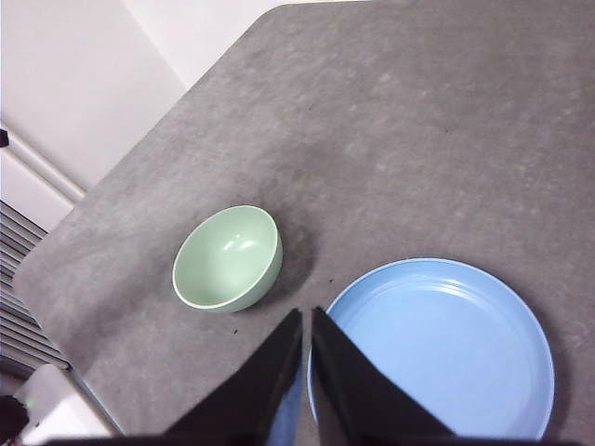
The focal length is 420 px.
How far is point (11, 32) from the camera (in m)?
1.141
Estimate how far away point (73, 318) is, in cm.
60.0
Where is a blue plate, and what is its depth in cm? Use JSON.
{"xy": [447, 332], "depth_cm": 38.4}
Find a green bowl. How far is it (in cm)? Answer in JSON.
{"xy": [228, 262], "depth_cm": 54.8}
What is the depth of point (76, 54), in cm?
127.5
